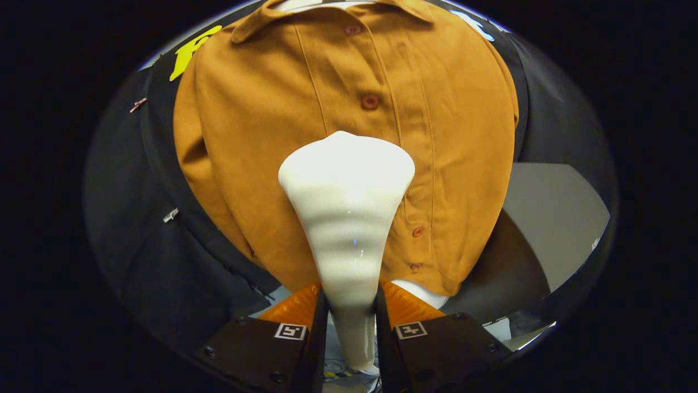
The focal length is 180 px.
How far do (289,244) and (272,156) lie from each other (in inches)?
4.59

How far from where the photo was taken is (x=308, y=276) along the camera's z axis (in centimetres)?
23.2

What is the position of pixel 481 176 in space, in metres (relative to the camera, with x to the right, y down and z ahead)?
(0.152, -0.028, 0.171)

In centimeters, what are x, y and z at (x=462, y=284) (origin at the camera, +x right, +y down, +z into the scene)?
(22.9, 20.2, 27.8)

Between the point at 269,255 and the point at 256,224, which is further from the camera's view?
the point at 269,255

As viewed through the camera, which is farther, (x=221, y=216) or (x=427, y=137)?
(x=221, y=216)

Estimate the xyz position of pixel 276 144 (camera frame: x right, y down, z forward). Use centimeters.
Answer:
(-6.7, -5.5, 15.4)

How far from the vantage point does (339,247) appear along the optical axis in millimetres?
114

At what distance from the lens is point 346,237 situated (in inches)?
4.48

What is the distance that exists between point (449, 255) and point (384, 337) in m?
0.205

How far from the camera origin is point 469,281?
26.2cm

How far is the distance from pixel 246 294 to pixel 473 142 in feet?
3.796

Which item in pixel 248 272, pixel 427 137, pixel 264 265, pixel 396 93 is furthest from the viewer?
pixel 248 272

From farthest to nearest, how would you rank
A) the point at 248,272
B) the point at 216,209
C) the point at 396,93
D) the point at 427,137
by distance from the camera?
the point at 248,272 > the point at 216,209 > the point at 427,137 > the point at 396,93

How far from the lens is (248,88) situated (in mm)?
121

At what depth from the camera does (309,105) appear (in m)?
0.140

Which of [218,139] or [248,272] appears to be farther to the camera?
[248,272]

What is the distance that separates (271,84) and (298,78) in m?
0.025

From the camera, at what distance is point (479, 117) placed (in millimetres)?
138

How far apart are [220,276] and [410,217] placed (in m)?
1.011

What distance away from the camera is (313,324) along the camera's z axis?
7.4cm

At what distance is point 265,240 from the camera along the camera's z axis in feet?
0.640

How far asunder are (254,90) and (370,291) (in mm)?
212
